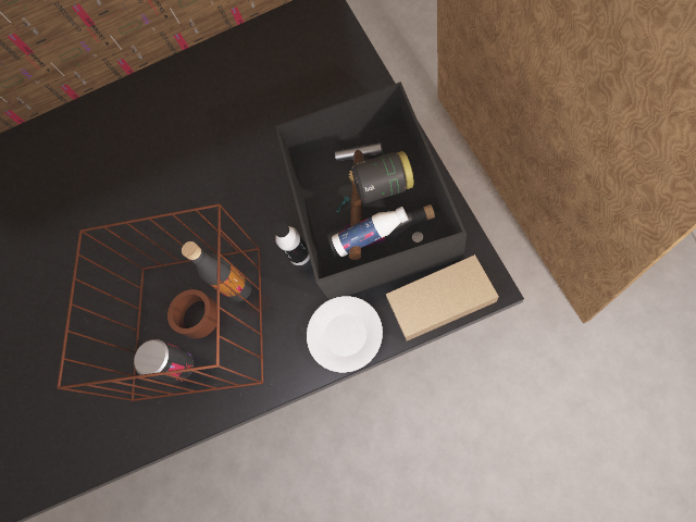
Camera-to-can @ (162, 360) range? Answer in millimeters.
903 mm
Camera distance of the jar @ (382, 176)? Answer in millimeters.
924 mm
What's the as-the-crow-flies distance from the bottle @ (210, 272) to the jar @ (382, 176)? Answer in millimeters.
385 mm
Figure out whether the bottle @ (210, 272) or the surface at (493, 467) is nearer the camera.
the bottle @ (210, 272)
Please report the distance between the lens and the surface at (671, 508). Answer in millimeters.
1343 mm
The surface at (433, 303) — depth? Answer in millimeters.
920 mm
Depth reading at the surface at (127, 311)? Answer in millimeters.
1085 mm
